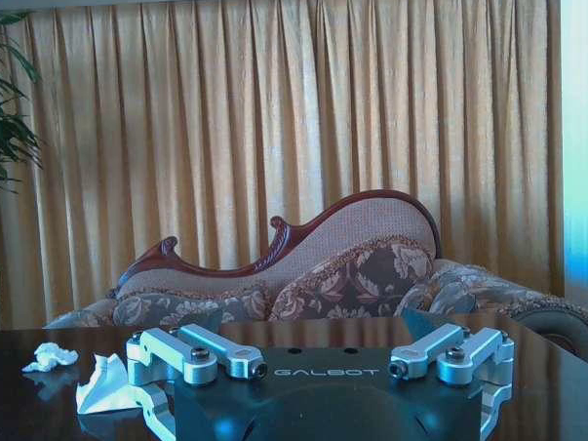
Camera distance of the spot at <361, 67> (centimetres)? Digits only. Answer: 244.2
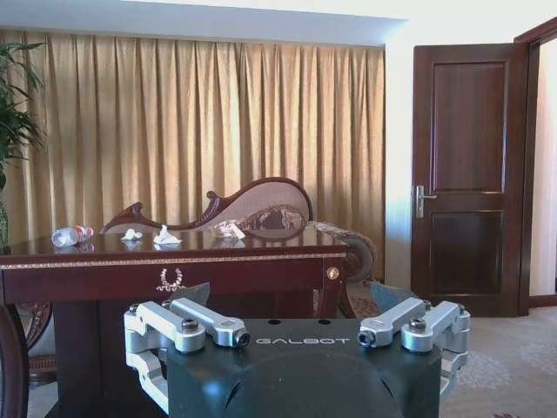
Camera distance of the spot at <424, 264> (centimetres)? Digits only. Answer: 255.3
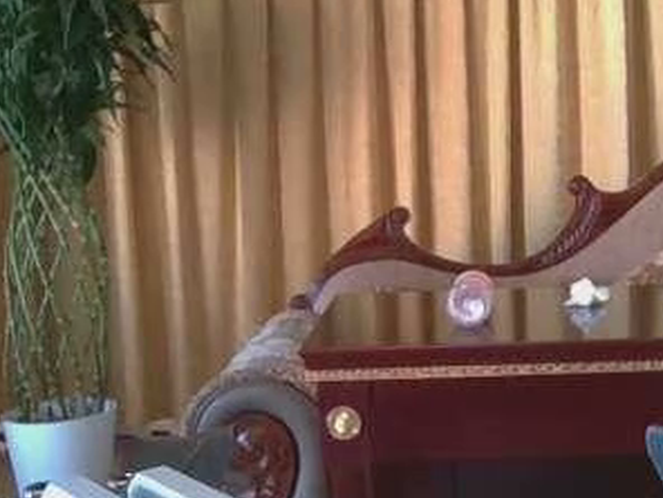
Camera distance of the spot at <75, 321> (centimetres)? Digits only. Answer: 276.5
